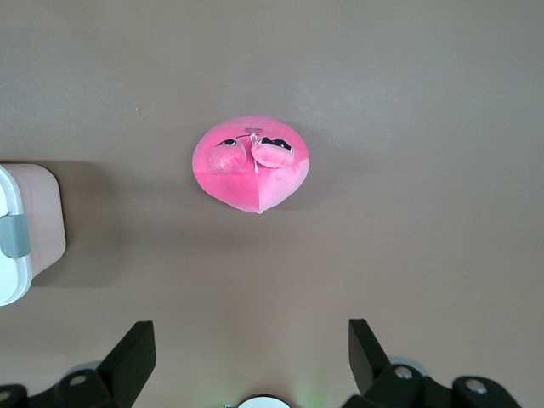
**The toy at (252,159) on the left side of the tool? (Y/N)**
Y

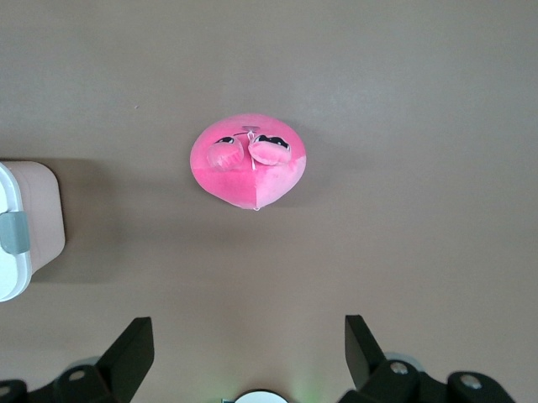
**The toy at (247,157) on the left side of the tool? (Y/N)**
Y

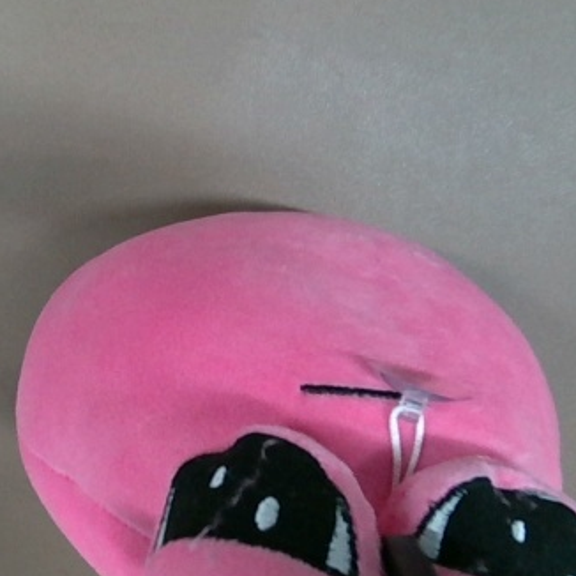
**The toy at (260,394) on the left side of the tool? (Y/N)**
N

